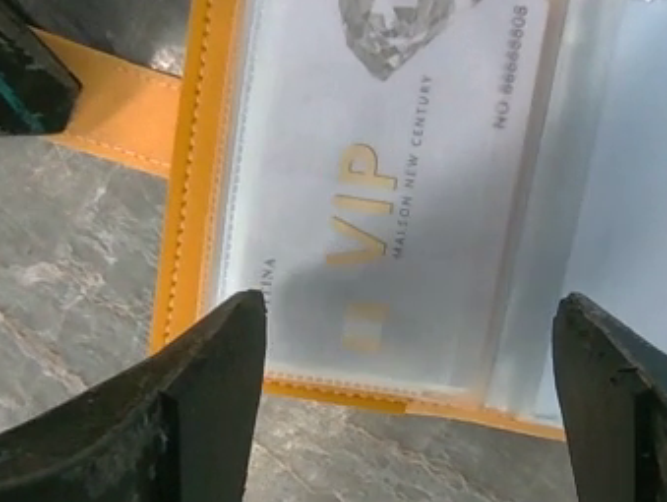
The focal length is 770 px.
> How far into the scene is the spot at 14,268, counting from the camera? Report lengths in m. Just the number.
0.185
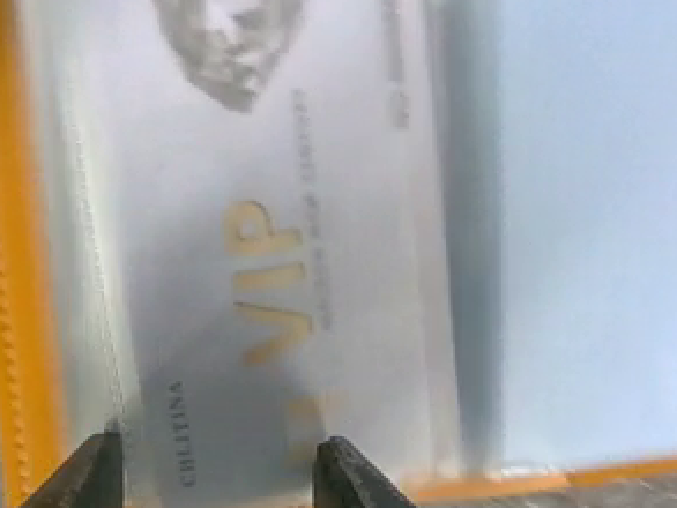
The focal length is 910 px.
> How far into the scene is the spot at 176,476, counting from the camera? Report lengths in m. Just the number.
0.148
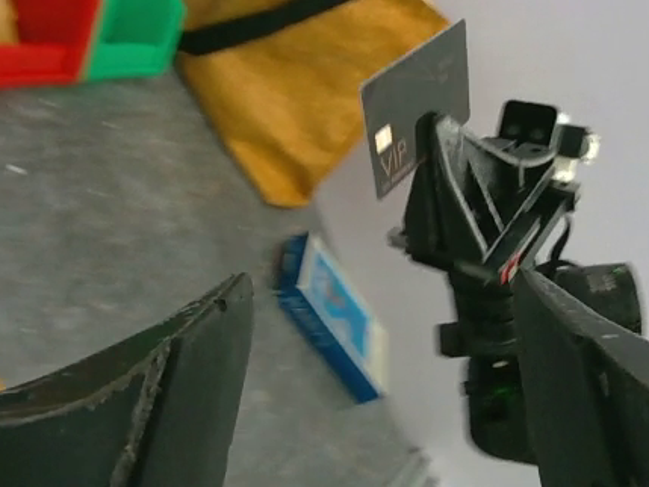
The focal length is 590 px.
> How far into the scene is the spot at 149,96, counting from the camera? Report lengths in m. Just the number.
0.587
